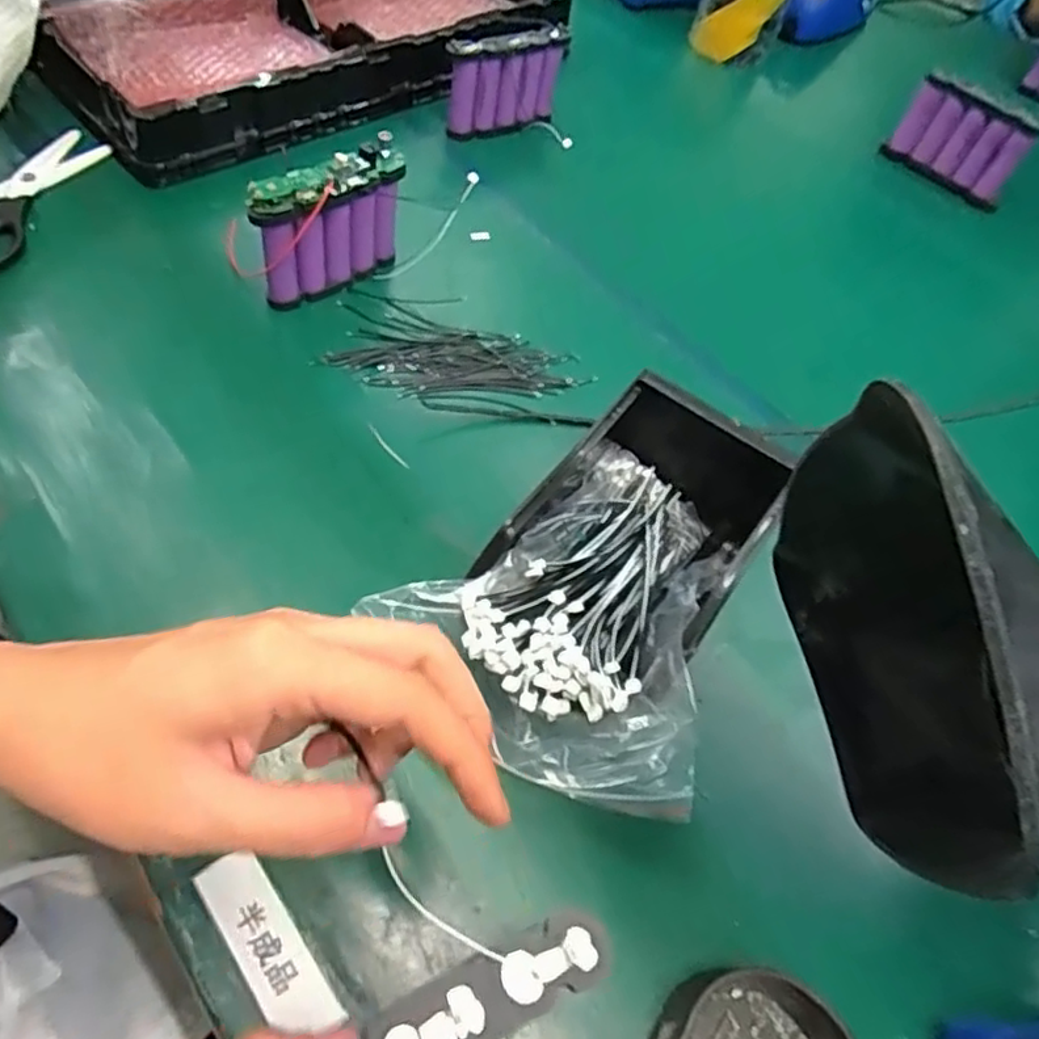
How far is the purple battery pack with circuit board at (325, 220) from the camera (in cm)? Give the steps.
Opposite edges: (249, 223), (404, 162)
True size ≈ 11.5 cm
Size in the image = √((404 − 249)² + (223 − 162)²) = 167 px
Focal length ≈ 760 px
Distance = focal length × true size ÷ size in the image = 760 × 11.5 ÷ 167 = 52.3 cm
